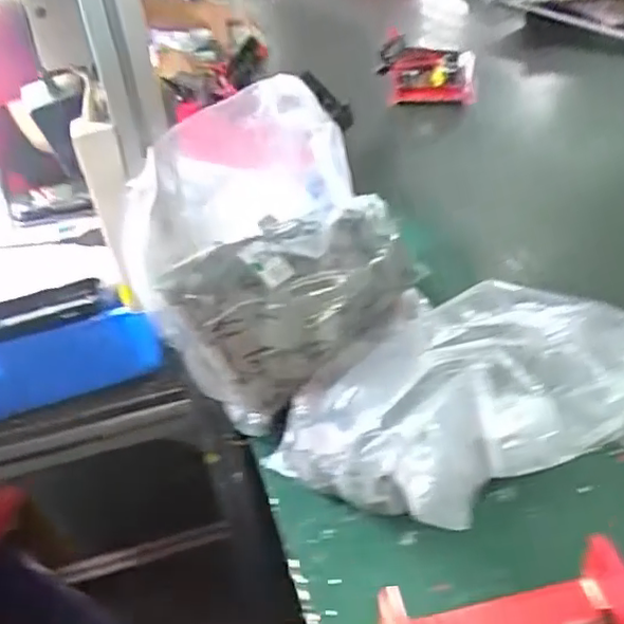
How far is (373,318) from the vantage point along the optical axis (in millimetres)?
590

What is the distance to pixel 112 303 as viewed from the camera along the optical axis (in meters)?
0.597

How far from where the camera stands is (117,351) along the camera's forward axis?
61.9 cm

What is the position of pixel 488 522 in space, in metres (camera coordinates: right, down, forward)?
(0.130, 0.155, 0.479)

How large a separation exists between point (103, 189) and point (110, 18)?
127 mm

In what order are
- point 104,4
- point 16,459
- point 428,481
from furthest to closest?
1. point 16,459
2. point 104,4
3. point 428,481

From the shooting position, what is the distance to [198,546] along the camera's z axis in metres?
1.174

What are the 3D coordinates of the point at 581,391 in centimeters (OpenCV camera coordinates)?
(17.1, 5.1, 41.5)

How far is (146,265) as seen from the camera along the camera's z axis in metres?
0.537

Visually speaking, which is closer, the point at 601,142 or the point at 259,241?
the point at 259,241

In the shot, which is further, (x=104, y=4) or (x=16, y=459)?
(x=16, y=459)

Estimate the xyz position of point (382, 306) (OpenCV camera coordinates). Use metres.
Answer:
(0.065, -0.005, 0.603)

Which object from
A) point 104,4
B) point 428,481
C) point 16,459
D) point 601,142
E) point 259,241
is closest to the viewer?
point 428,481

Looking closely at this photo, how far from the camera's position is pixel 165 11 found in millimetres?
1510

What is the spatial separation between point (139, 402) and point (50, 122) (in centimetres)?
27.3

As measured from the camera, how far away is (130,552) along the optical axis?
1156mm

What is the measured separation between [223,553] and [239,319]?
0.754 meters

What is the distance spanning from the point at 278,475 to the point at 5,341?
27.1 cm

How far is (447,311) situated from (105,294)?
31.2 centimetres

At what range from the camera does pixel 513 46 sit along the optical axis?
1512 mm

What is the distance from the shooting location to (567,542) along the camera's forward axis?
1.500 feet

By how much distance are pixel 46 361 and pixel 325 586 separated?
1.091 ft

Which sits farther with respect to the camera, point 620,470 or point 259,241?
point 259,241
